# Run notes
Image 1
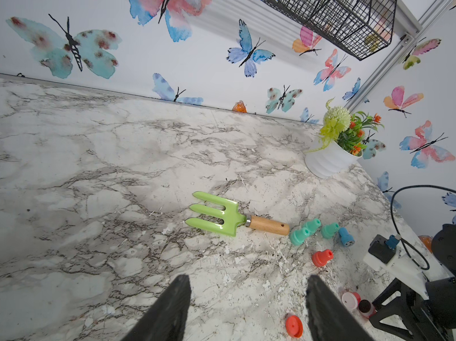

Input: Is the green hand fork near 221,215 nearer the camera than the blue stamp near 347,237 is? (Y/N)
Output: Y
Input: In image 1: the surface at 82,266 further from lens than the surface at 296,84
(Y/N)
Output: N
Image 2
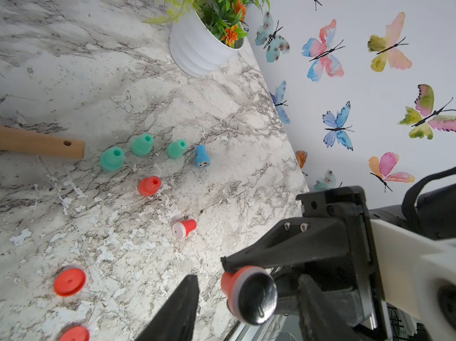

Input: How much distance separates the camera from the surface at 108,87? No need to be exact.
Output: 32 centimeters
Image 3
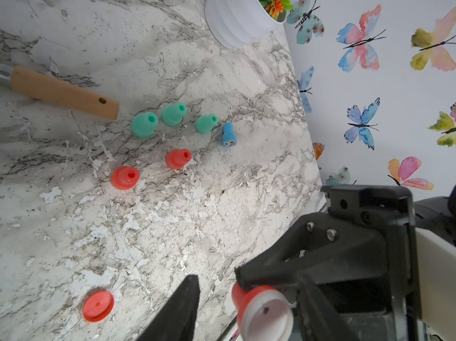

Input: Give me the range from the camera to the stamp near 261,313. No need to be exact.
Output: 8 centimeters
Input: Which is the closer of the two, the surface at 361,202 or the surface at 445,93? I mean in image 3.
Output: the surface at 361,202
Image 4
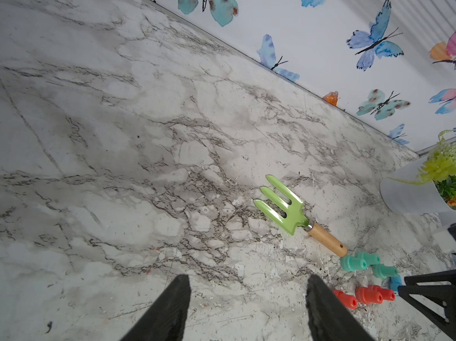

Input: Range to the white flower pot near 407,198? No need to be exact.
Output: 41 centimeters
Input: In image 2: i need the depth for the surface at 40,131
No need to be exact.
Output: 26 centimeters
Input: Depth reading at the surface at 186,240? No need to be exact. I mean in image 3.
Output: 29 centimeters
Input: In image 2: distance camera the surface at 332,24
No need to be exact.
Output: 54 centimeters
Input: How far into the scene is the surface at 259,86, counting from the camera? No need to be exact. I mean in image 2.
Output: 62 centimeters
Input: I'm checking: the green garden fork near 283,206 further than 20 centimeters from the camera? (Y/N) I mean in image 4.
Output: Y
